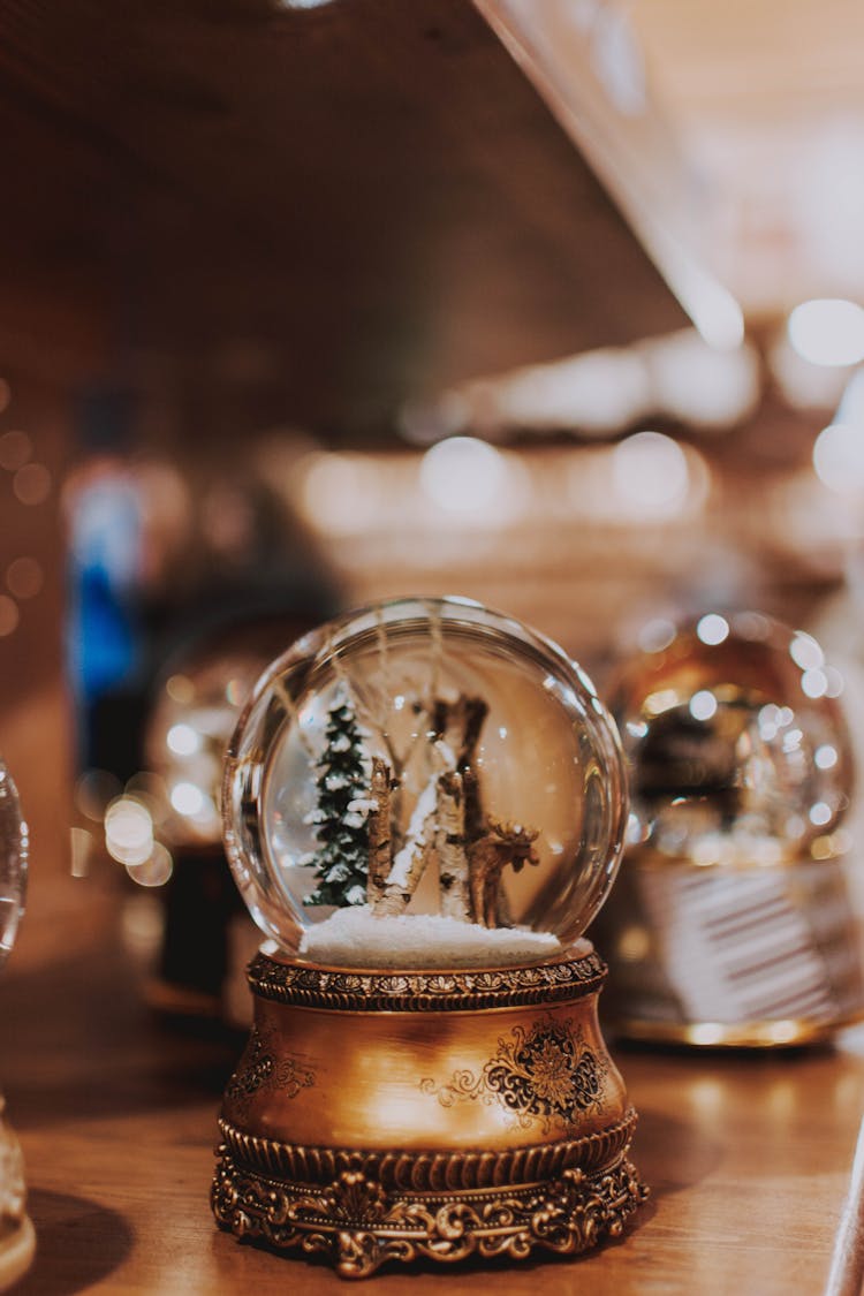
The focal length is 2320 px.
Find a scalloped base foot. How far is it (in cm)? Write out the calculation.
Pixel: (423, 1219)
Edges: (217, 1219), (644, 1199)
Size in the image = sqrt((644 - 217)**2 + (1219 - 1199)**2) = 427 px
Physical size ~ 9.6 cm
Depth = focal length * physical size / size in the image = 2320 * 9.6 / 427 = 52.2 cm
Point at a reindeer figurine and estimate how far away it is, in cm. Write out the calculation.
Pixel: (495, 863)
Edges: (475, 921), (514, 823)
Size in the image = sqrt((514 - 475)**2 + (921 - 823)**2) = 105 px
Physical size ~ 2.5 cm
Depth = focal length * physical size / size in the image = 2320 * 2.5 / 105 = 55.2 cm
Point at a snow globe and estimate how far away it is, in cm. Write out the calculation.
Pixel: (425, 946)
Edges: (425, 604), (425, 1257)
Size in the image = 1257 - 604 = 653 px
Physical size ~ 15.4 cm
Depth = focal length * physical size / size in the image = 2320 * 15.4 / 653 = 54.7 cm
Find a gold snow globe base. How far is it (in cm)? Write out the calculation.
Pixel: (426, 1116)
Edges: (220, 1120), (633, 1108)
Size in the image = sqrt((633 - 220)**2 + (1120 - 1108)**2) = 413 px
Physical size ~ 9.4 cm
Depth = focal length * physical size / size in the image = 2320 * 9.4 / 413 = 52.8 cm
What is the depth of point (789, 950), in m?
0.754
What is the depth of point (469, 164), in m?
0.704
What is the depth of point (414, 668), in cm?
56.9
